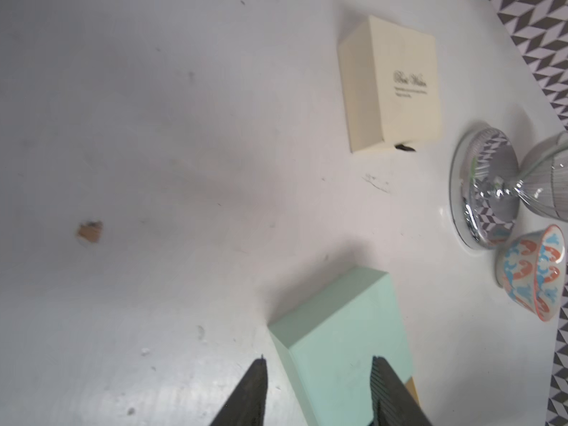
The z-distance from the camera to the surface at (407, 244) is 25.3 centimetres.
The estimated depth of the surface at (439, 250) from the camera is 28.0 centimetres.
The camera is separated from the surface at (494, 235) by 29.8 centimetres.
